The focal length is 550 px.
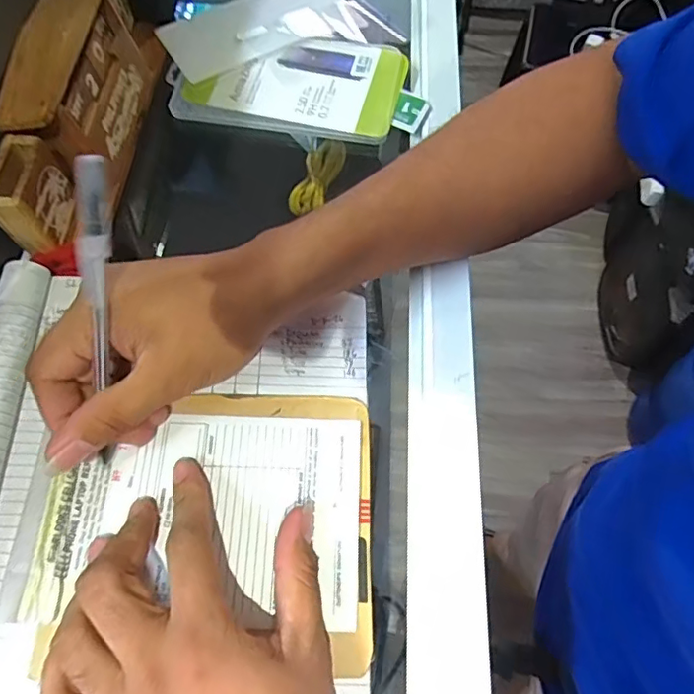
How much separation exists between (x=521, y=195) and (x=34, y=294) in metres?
0.29

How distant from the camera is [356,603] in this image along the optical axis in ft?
0.89

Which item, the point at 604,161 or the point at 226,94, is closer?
the point at 604,161

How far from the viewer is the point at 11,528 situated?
27.6 cm

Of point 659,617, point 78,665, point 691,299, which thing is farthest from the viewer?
point 691,299

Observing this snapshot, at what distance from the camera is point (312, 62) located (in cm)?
43.4

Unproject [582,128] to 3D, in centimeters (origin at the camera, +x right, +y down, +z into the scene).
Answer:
(12.5, -11.6, 29.4)

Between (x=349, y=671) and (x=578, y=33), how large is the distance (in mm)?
1658

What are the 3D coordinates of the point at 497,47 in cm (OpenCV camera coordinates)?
(55.0, -109.4, 202.0)

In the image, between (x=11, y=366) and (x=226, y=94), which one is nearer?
(x=11, y=366)

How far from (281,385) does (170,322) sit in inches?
3.41

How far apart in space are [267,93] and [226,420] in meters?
0.26

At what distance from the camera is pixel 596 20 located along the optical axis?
57.57 inches

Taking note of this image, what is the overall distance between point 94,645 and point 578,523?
11.99 inches

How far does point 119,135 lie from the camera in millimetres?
381

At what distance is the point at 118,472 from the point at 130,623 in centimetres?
8.8

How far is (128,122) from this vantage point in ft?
1.29

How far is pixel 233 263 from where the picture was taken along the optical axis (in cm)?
27.1

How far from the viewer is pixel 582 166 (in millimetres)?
306

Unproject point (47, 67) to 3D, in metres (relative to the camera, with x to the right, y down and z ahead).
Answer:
(-0.175, -0.164, 0.324)

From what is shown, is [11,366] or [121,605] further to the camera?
[11,366]

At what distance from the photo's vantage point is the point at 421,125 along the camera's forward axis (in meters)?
0.42

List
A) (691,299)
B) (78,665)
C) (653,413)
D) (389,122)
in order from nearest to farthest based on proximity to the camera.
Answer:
(78,665)
(389,122)
(691,299)
(653,413)
